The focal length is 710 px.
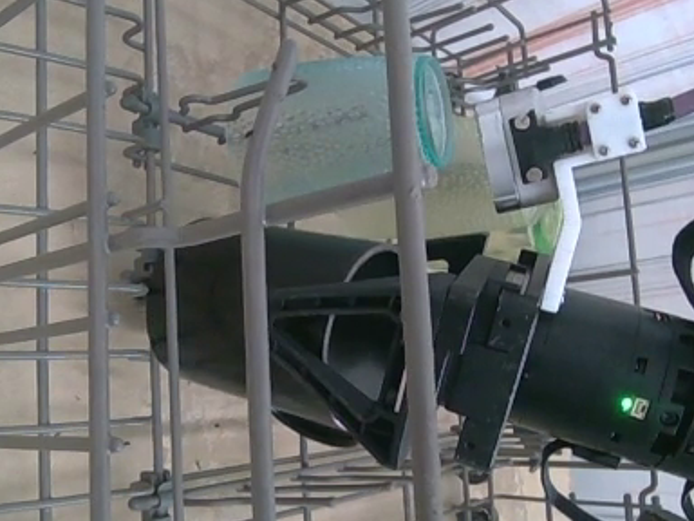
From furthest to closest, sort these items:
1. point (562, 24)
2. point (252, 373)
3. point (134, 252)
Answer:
point (562, 24) → point (134, 252) → point (252, 373)

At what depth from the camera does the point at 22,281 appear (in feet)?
0.98

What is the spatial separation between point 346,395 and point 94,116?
0.13 metres

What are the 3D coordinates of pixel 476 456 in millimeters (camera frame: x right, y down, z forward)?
(44, 67, 242)

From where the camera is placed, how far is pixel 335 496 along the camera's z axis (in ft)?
1.53

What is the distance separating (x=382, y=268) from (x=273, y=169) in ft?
0.38

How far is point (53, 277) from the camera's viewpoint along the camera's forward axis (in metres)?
0.32

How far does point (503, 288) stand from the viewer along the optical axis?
237 millimetres

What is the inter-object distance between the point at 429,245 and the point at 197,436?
167 mm

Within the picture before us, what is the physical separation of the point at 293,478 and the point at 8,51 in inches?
10.83

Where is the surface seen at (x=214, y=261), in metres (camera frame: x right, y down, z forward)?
(-0.057, 0.000, 0.301)

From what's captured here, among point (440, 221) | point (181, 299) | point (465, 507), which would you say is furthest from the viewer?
point (465, 507)

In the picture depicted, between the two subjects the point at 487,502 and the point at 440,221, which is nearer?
the point at 440,221

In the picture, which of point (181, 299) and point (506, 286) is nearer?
point (506, 286)

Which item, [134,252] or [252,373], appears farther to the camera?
[134,252]

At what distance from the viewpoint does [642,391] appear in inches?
9.69

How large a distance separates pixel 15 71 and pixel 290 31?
235 millimetres

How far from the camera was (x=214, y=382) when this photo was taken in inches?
12.24

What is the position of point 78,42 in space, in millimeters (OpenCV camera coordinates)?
(-139, -113, 359)

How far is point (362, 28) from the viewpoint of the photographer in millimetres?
576

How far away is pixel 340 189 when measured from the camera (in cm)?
13.6

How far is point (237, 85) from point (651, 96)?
566 mm

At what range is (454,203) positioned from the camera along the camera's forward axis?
0.41 meters
